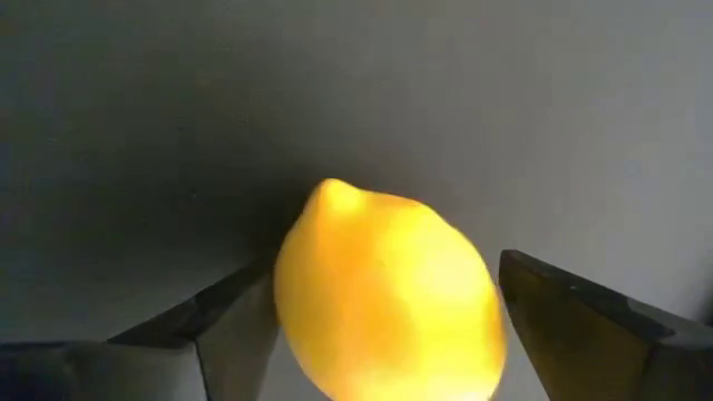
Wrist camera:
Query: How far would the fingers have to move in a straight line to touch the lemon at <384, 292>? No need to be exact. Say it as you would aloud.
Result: thirty-four millimetres
